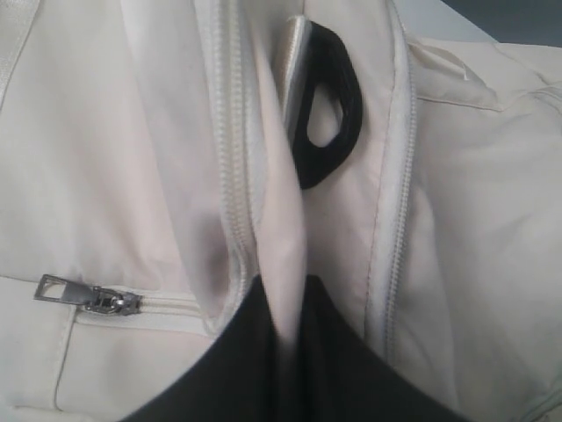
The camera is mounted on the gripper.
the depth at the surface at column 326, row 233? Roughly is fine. 13 cm
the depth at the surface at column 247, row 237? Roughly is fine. 11 cm
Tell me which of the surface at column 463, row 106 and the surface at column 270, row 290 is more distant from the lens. The surface at column 463, row 106
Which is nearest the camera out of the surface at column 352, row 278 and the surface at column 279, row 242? The surface at column 279, row 242
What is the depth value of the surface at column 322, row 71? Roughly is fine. 13 cm
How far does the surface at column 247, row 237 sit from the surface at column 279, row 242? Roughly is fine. 1 cm
